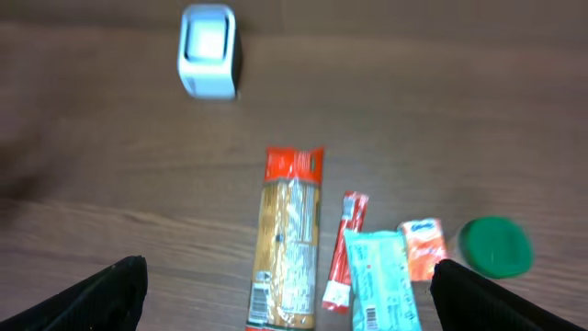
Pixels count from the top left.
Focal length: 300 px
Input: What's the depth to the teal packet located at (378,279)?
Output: Approx. 364 mm
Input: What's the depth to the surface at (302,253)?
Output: Approx. 375 mm
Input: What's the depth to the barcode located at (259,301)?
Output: Approx. 364 mm
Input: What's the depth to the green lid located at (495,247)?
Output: Approx. 314 mm
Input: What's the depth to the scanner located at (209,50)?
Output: Approx. 478 mm
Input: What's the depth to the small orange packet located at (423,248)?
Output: Approx. 372 mm
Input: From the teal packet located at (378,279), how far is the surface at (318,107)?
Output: Approx. 281 mm
